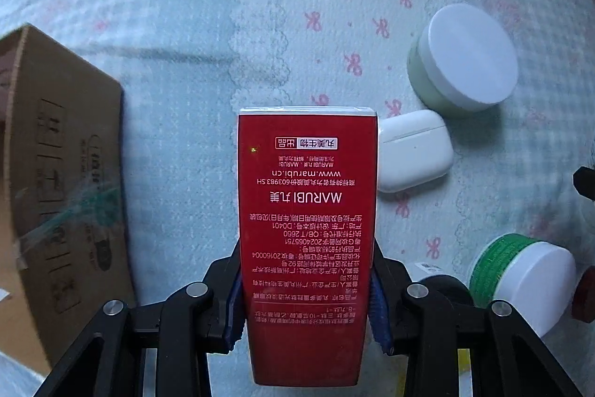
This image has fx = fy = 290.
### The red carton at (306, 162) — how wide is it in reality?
3.8 cm.

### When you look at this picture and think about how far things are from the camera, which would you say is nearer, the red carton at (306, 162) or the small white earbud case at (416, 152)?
The red carton.

